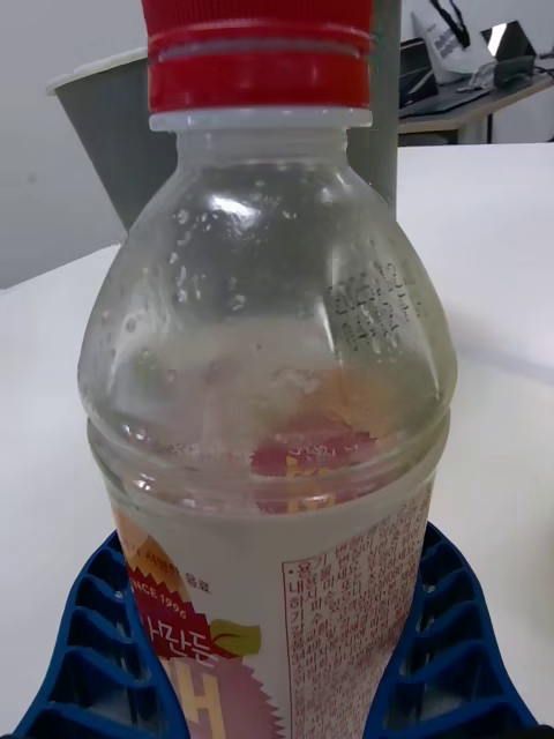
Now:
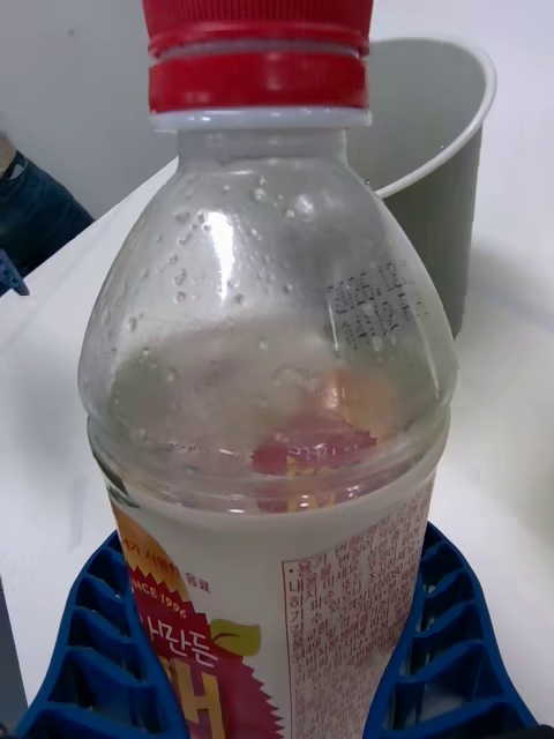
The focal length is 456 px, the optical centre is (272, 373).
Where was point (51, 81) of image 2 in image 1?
out of view
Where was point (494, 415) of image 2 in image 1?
[446, 459]
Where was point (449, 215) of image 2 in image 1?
[366, 129]
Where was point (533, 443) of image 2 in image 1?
[509, 491]
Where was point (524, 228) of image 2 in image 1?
[448, 286]
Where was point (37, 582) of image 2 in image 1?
out of view
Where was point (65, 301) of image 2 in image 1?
out of view
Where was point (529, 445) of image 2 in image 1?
[503, 494]
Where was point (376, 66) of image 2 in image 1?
hidden
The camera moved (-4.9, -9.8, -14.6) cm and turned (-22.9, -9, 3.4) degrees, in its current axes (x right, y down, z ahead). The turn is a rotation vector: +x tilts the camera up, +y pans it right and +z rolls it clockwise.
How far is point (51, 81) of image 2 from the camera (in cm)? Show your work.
Same point in image 1: out of view, so can't triangulate
Depth ≈ 80.1 cm
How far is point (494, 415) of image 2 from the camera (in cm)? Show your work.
Same point in image 1: (446, 459)
Lens distortion: small
Without the rotation = (446, 459) rotated by (22.9, 9, -3.4) degrees = (537, 260)
Parallax in y = 260 - 415 = -155 px
Pixels from centre = 260 - 373 = -113 px
Depth = (focal length × move down - pixels from centre × move ahead) / parallax = (456 × (-9.8) - (-113) × (-14.6)) / (-155) = (-4468.8 - 1649.8) / (-155) = -6118.6 / (-155) = 39.5 cm
